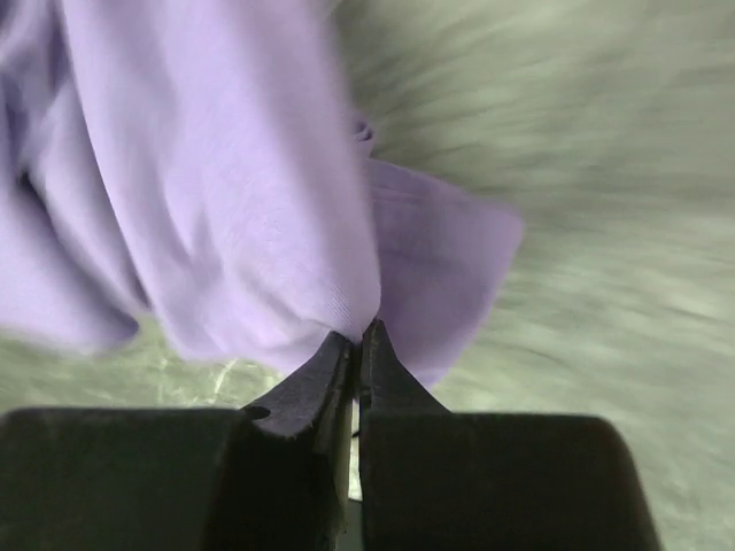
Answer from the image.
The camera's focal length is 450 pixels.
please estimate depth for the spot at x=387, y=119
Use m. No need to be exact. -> About 0.18 m
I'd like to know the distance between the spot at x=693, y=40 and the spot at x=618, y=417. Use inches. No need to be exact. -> About 7 in
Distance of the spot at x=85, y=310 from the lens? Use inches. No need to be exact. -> About 9 in
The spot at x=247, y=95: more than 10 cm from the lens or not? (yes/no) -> Yes
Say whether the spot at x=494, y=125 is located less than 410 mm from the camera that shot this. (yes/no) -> Yes
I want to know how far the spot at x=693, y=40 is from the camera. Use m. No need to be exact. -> About 0.15 m
